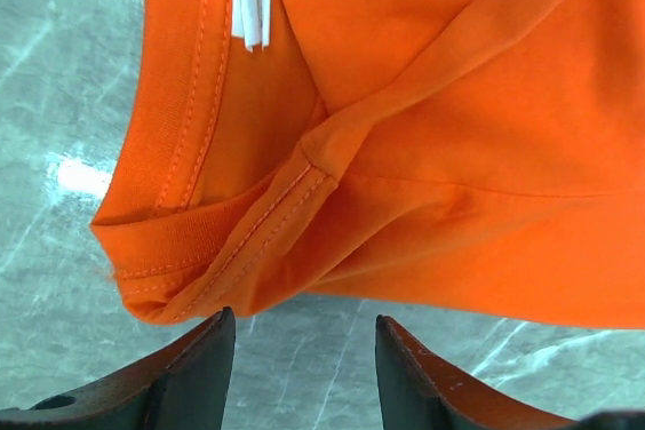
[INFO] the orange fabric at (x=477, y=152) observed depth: 17.0 centimeters.
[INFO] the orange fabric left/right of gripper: Right.
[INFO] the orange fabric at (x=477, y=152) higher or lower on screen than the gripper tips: Higher.
